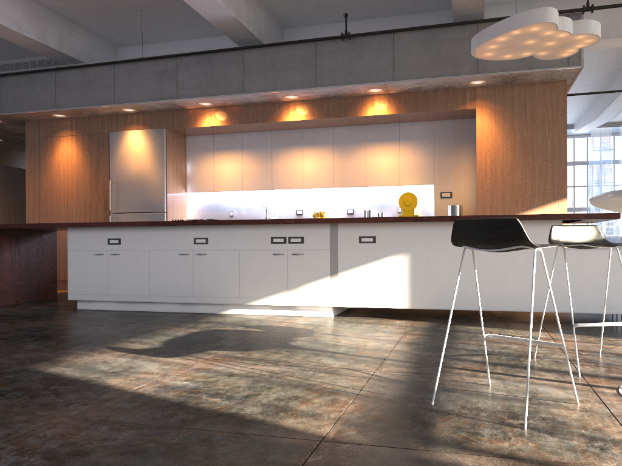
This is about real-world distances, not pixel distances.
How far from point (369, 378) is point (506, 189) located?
182 inches

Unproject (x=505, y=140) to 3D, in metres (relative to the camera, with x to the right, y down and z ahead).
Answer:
(2.16, -1.32, 6.79)

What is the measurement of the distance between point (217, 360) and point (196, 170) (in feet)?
18.7

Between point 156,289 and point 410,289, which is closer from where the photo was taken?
point 410,289

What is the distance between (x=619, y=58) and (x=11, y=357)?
10.2 metres

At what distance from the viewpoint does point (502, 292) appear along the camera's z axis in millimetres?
4795

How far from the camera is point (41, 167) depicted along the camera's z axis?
338 inches

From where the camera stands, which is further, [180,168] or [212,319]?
[180,168]

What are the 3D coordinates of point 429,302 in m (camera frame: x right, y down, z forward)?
(0.88, 0.53, 4.96)

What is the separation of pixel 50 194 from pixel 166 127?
229 cm

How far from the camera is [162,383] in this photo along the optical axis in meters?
2.79

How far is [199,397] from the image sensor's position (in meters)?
2.53

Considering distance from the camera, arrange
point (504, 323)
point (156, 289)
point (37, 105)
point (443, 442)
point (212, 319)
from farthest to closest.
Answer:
point (37, 105) > point (156, 289) > point (212, 319) > point (504, 323) > point (443, 442)

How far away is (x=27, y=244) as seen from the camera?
6.75m

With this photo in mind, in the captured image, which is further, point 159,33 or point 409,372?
point 159,33

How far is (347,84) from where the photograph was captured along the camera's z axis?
6809mm

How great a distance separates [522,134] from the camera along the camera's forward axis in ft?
22.1

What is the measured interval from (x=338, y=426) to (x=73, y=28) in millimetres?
7940

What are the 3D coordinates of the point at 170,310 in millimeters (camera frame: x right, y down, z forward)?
(-1728, 697, 5708)

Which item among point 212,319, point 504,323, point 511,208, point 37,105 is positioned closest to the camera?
point 504,323

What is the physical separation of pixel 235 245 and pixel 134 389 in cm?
285

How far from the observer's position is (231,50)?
711cm

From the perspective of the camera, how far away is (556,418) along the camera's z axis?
2.21 metres
